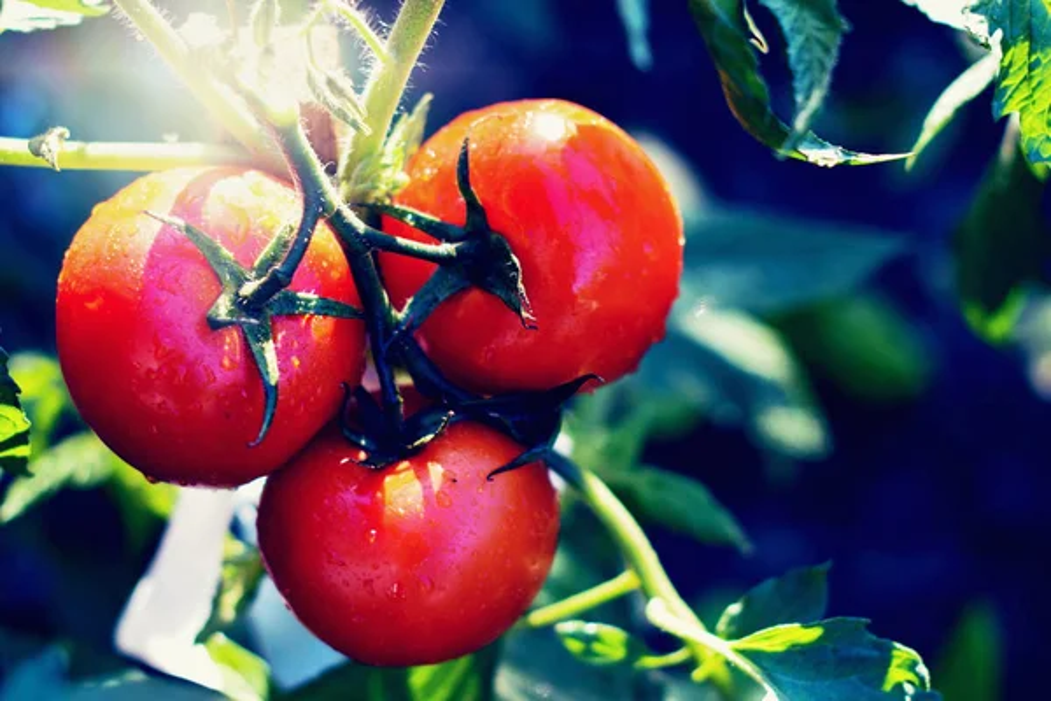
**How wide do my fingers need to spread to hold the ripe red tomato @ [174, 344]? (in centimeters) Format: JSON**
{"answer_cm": 6.3}

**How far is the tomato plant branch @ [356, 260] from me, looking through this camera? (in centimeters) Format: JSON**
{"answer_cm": 36.3}

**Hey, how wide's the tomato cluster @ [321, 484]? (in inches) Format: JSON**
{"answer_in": 4.9}

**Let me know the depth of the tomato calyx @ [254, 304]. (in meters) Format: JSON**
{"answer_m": 0.344}

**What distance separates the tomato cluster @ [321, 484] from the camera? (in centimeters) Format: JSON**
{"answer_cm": 37.4}

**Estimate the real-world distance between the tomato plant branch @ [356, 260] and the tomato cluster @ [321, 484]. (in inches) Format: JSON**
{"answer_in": 1.9}

